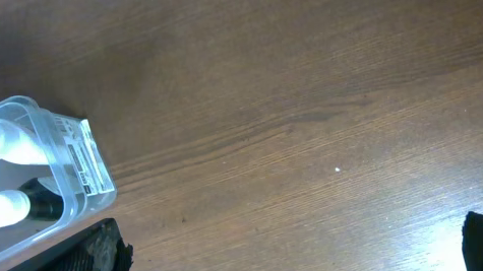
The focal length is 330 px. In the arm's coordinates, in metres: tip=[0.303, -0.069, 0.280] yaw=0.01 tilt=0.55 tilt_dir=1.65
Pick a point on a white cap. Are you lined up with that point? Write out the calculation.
White cap: at (4, 207)
Where the gripper would land: (291, 177)
Offset right in the image ≈ -0.245 m
Offset up in the image ≈ -0.022 m
Image right, in the arm's axes = (cos(yaw), sin(yaw)) = (cos(0.01), sin(0.01)) = (1.000, 0.010)
Image up, in the arm's axes = (-sin(yaw), cos(yaw)) = (-0.010, 1.000)
Move = offset right * image right + offset up * image up = -0.245 * (1.000, 0.010) + (-0.022) * (-0.010, 1.000) = (-0.245, -0.024) m
New position = tip + move = (0.303, -0.069) + (-0.245, -0.024) = (0.058, -0.093) m
Distance to move = sqrt((-0.245)^2 + (-0.024)^2) = 0.246 m
Lined up (within 0.02 m)? 0.246 >= 0.02, so no
